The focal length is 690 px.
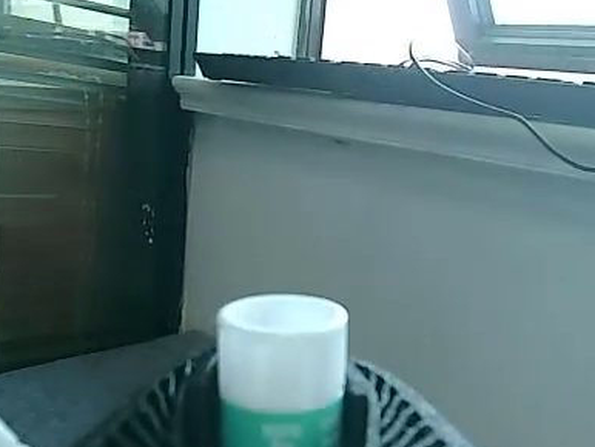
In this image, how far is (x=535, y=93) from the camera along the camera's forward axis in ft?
1.338

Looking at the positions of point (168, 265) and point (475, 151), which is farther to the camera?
point (168, 265)

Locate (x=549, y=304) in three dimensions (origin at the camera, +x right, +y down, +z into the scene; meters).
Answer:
(0.172, 0.055, 0.469)

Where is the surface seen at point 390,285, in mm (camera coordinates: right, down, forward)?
(76, 51, 565)

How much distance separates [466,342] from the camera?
1.707 ft

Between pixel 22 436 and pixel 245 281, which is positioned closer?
pixel 22 436

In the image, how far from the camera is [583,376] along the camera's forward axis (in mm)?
458

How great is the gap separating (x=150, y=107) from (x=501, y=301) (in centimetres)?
38.9

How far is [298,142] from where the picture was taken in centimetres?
61.9

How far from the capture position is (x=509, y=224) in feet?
1.583

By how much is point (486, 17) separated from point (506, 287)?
1.088ft

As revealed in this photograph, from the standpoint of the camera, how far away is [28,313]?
662 millimetres

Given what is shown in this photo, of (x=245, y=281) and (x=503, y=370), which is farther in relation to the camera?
(x=245, y=281)

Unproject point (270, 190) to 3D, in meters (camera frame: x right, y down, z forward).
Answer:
(-0.025, -0.031, 0.657)

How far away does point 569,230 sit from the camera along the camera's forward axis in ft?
1.482

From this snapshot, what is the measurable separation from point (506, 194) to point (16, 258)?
434mm

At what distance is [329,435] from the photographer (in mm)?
113

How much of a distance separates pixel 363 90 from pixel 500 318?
192mm

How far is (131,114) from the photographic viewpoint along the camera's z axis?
2.232 feet

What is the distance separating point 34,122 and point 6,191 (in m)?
0.066

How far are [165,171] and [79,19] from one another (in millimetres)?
165
